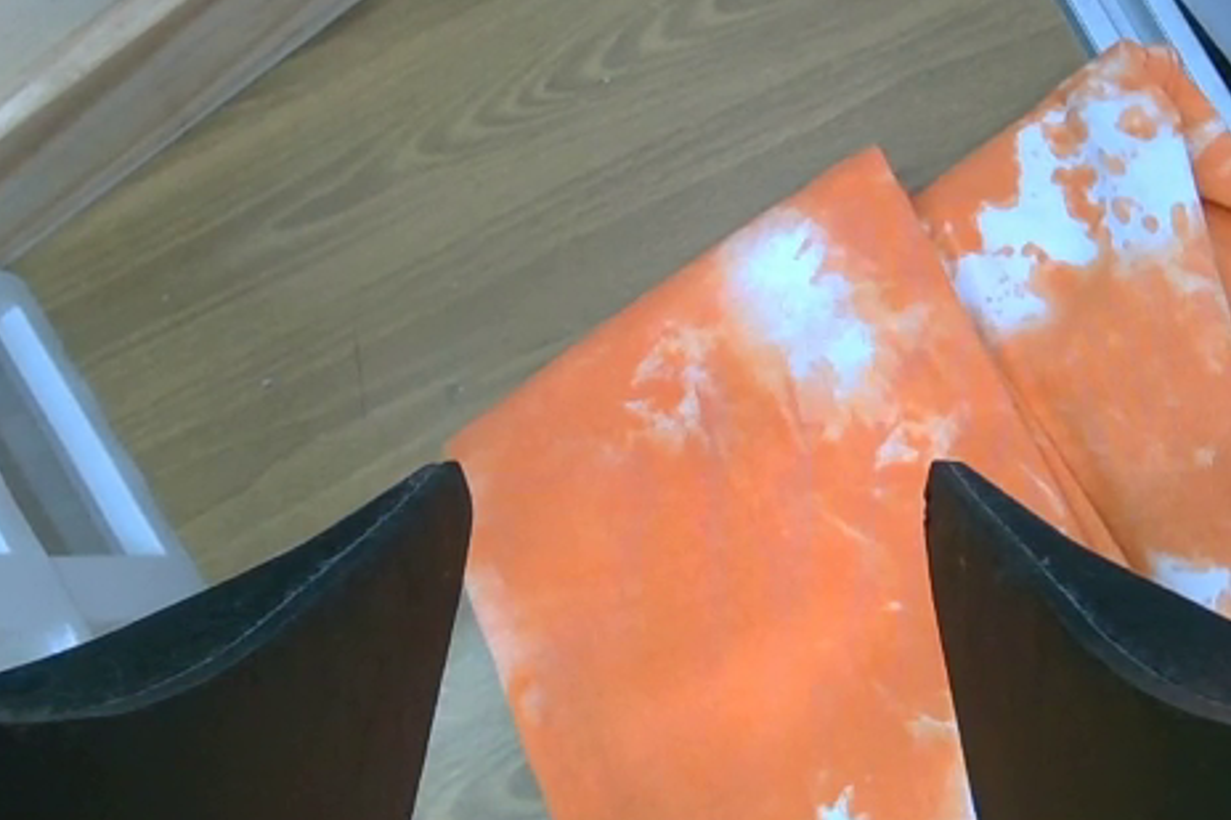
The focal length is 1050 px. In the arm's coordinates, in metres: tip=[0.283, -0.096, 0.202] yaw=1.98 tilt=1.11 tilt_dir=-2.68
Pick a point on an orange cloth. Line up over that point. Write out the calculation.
Orange cloth: pixel (701, 563)
Where the gripper would land: (774, 545)
Offset right in the picture ≈ -0.021 m
Offset up in the picture ≈ -0.005 m
Picture right, in the arm's axes = (cos(yaw), sin(yaw)) = (cos(1.98), sin(1.98)) = (-0.398, 0.917)
Picture up, in the arm's axes = (-sin(yaw), cos(yaw)) = (-0.917, -0.398)
Move = offset right · picture right + offset up · picture up = -0.021 · (-0.398, 0.917) + (-0.005) · (-0.917, -0.398) = (0.013, -0.017) m
Goal = tip + move = (0.283, -0.096) + (0.013, -0.017) = (0.296, -0.113) m
Distance to move = √(0.013² + (-0.017)²) = 0.021 m
Lined up before moving (within 0.02 m)? 0.021 ≥ 0.02, so no
